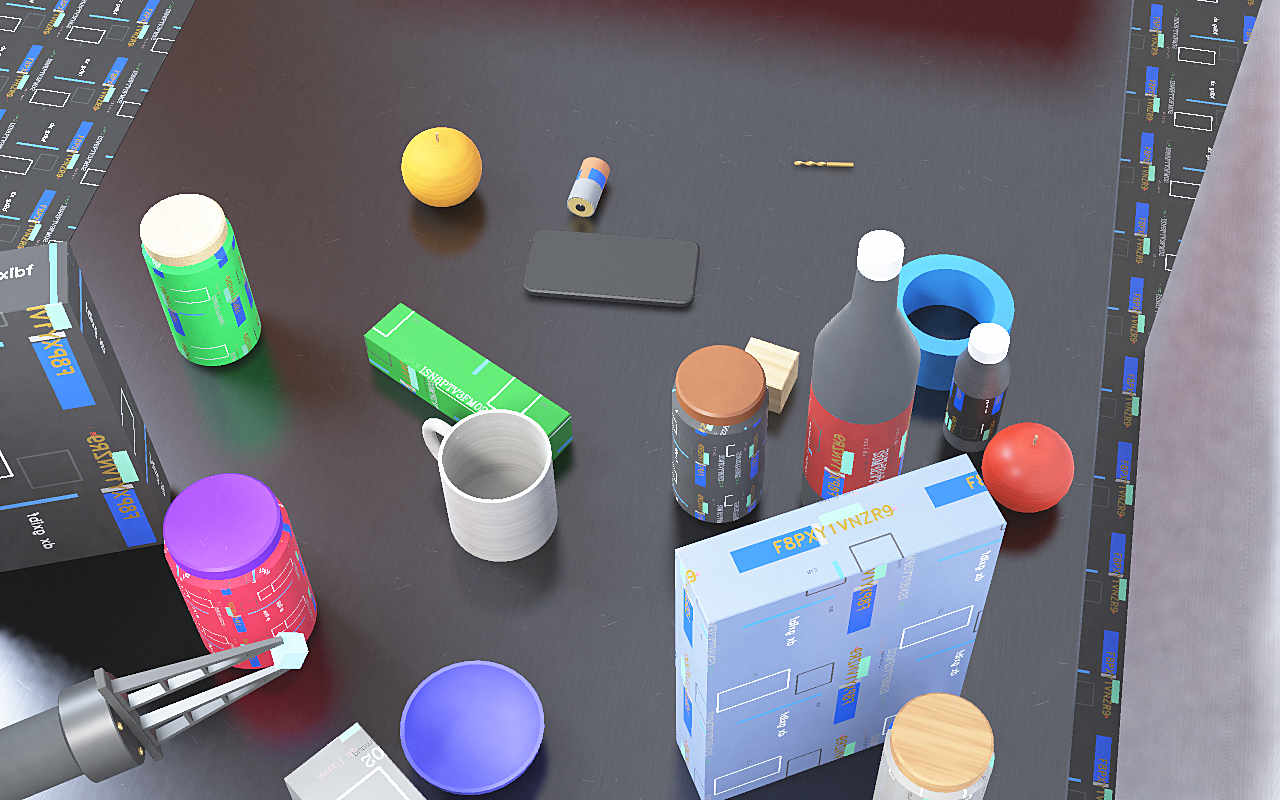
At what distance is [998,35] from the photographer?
175.8 centimetres

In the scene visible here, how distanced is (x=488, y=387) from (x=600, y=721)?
0.970ft

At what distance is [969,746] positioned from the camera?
117.5 cm

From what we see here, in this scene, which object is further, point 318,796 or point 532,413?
point 532,413

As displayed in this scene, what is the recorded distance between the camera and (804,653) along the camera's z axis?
3.806ft

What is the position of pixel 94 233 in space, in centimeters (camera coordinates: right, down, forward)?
(-48.9, -14.9, 163.0)

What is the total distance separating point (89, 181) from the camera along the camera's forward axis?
2911mm

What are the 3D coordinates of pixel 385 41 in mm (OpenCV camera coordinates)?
(-248, -349, 1769)

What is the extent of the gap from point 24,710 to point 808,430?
0.621 metres

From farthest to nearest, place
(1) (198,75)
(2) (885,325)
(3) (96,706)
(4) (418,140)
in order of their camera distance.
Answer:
(1) (198,75)
(4) (418,140)
(2) (885,325)
(3) (96,706)

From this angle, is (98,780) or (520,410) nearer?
(98,780)

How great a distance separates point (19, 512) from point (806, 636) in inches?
24.27

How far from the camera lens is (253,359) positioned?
154.3 centimetres

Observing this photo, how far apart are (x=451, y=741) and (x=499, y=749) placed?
0.036 meters

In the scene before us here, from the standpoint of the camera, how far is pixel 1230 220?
2107mm

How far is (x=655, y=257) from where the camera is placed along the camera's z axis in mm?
1590

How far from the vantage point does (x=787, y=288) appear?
5.176 feet
